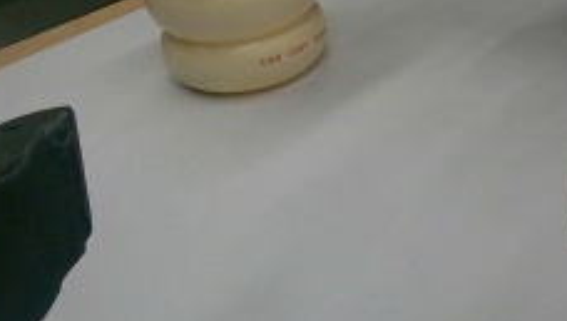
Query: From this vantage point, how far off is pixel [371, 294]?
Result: 18.6 cm
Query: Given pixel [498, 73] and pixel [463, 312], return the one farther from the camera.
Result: pixel [498, 73]
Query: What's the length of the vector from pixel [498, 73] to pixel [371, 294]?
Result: 16.5 cm
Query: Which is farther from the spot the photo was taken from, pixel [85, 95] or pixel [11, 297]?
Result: pixel [85, 95]
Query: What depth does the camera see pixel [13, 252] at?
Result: 7.5 cm
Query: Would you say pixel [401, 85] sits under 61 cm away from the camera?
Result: yep
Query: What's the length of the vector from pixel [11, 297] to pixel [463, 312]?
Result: 14.1 cm
